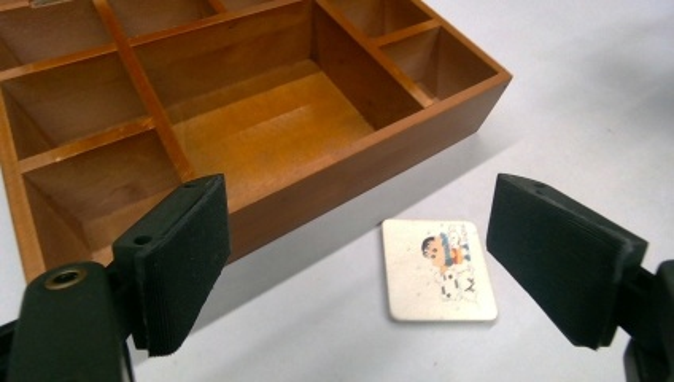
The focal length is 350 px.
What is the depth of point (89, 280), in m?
0.06
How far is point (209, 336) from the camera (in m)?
0.16
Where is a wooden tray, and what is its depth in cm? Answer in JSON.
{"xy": [301, 96], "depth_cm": 25.2}
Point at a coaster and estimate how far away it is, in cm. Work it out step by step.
Location: (439, 282)
Edge pixels: (387, 270), (485, 270)
Size in pixels = 485 - 387 = 98 px
Physical size ~ 5.6 cm
Distance = focal length * physical size / size in pixels = 350 * 5.6 / 98 = 20.0 cm
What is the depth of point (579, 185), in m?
0.24
